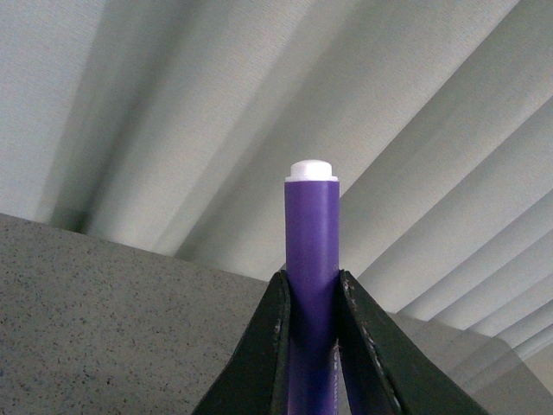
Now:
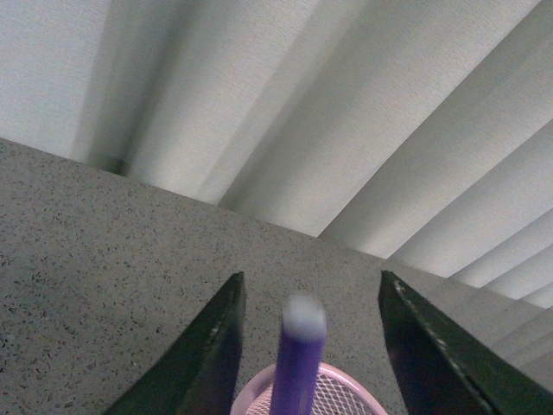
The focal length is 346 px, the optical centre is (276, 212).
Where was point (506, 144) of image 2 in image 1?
[430, 198]
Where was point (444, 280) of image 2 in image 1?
[392, 315]
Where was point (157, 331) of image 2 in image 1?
[108, 382]
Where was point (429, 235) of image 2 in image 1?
[375, 275]
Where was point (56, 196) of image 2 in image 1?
[19, 259]
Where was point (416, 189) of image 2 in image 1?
[357, 236]
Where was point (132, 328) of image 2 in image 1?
[84, 381]
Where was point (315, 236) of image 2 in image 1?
[267, 281]
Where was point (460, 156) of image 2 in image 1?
[392, 208]
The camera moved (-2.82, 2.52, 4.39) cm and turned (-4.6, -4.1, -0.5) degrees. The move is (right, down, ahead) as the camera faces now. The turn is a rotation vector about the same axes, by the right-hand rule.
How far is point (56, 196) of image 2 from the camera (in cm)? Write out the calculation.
Match in image 1: (19, 259)
Lens distortion: small
Corrected for the turn = (19, 259) rotated by (4.6, 4.1, 0.5) degrees = (57, 227)
Shift in y = 227 - 196 = 31 px
Pixels from centre = 227 - 212 = 15 px
Depth = (focal length · move down - pixels from centre · move ahead) / shift = (346 · 2.52 - 15 · 4.39) / 31 = (871.92 - 65.85) / 31 = 806.07 / 31 = 26.0 cm
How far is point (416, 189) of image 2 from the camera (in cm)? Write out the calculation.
Match in image 1: (357, 236)
Lens distortion: small
Corrected for the turn = (357, 236) rotated by (4.6, 4.1, 0.5) degrees = (383, 209)
Shift in x = 383 - 416 = -33 px
Pixels from centre = 383 - 276 = 107 px
Depth = (focal length · move right - pixels from centre · move ahead) / shift = (346 · (-2.82) - 107 · 4.39) / (-33) = (-975.72 - 469.73) / (-33) = -1445.45 / (-33) = 43.8 cm
